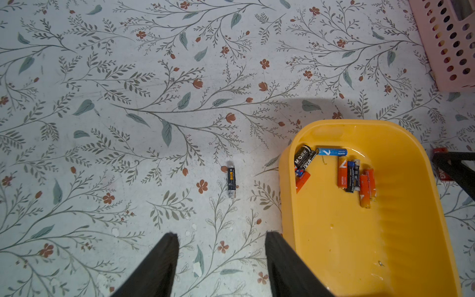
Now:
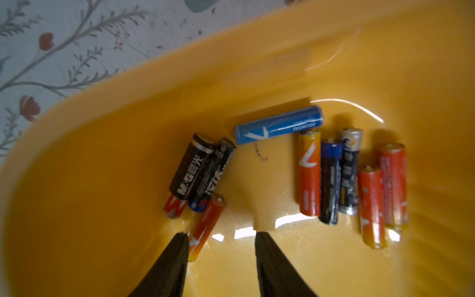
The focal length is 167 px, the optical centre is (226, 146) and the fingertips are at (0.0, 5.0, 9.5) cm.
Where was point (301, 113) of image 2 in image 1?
[340, 149]
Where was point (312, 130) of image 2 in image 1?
[344, 156]
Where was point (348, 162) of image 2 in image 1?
[356, 169]
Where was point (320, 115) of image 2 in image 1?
[347, 151]
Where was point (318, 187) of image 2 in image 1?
[346, 175]
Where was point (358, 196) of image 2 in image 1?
[360, 183]
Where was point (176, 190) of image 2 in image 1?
[294, 161]
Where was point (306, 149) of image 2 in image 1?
[343, 161]
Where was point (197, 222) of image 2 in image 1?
[297, 178]
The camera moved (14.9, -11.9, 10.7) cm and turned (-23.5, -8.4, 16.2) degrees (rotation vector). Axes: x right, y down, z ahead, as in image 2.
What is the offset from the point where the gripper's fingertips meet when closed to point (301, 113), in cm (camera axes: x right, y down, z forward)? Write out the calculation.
In image 1: (340, 149)
Lens distortion: small
Corrected for the turn = (340, 149) rotated by (23.5, 8.4, -16.2) degrees = (384, 26)
Shift in y = 26 - 113 = -87 px
Pixels from centre = 26 - 146 = -120 px
Depth = (focal length · move down - pixels from centre · move ahead) / shift = (167 · (-11.9) - (-120) · 10.7) / (-87) = (-1987.3 - (-1284)) / (-87) = -703.3 / (-87) = 8.1 cm
Right of the camera = (x - centre x) · depth / focal length = (301 - 226) · 8.1 / 167 = 3.6 cm
Down from the camera = (y - centre y) · depth / focal length = (113 - 146) · 8.1 / 167 = -1.6 cm
From the fingertips = (right, down, depth) - fingertips = (3.6, -1.6, 8.1) - (0.0, 5.0, 9.5) = (3.6, -6.6, -1.4) cm
Would closing now pinch that exact spot? no
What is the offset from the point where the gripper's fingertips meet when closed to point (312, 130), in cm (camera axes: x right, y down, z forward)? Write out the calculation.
In image 1: (344, 156)
Lens distortion: small, but non-square pixels can throw off triangulation
Depth by eye ≈ 8.6 cm
Right of the camera = (x - centre x) · depth / focal length = (312 - 226) · 8.6 / 167 = 4.4 cm
Down from the camera = (y - centre y) · depth / focal length = (130 - 146) · 8.6 / 167 = -0.8 cm
From the fingertips = (right, down, depth) - fingertips = (4.4, -0.8, 8.6) - (0.0, 5.0, 9.5) = (4.4, -5.8, -0.9) cm
Would closing now pinch that exact spot? no
